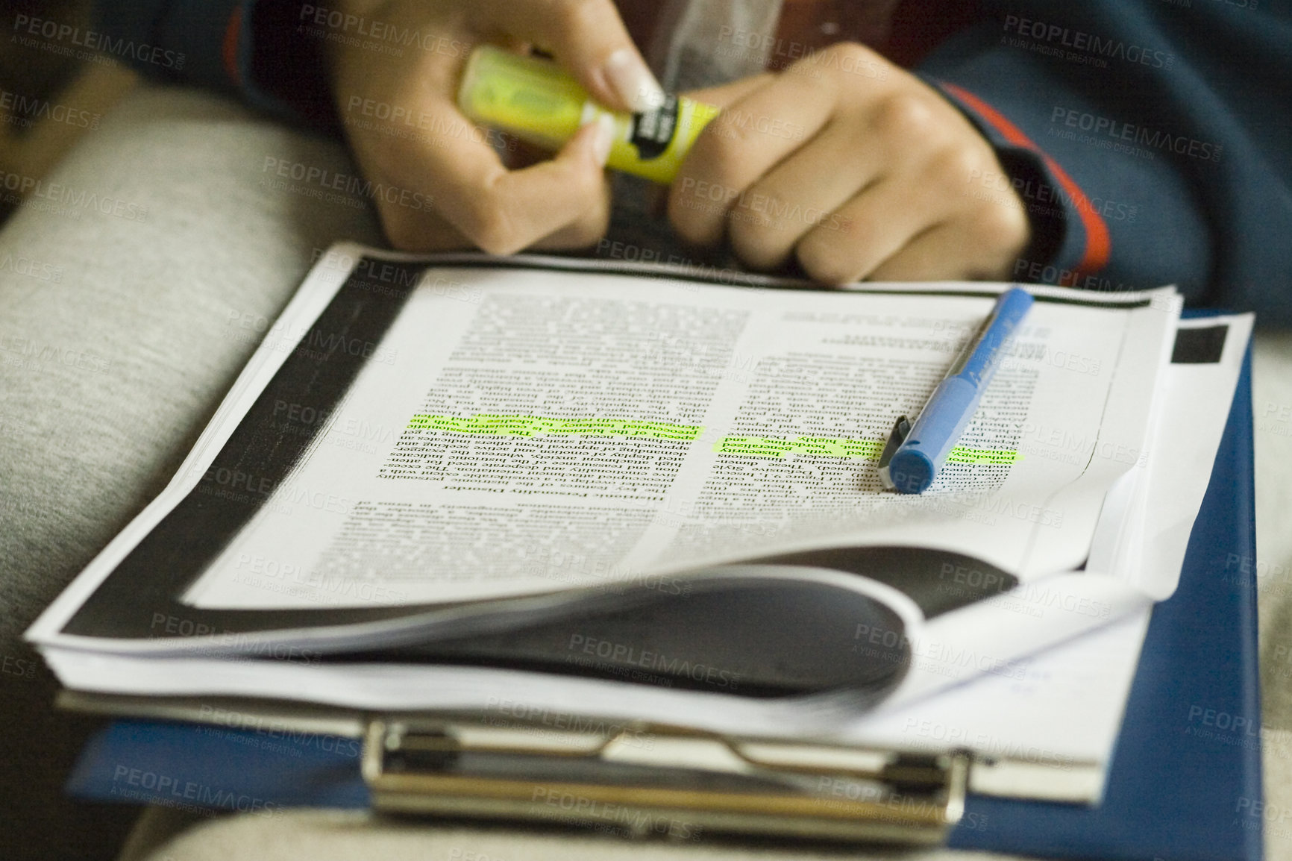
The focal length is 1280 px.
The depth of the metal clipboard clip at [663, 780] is 26 centimeters.
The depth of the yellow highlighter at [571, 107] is 40 centimeters.
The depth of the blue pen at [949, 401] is 33 centimeters.
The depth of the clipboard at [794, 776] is 26 centimeters.
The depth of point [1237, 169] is 42 centimeters.
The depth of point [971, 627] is 26 centimeters.
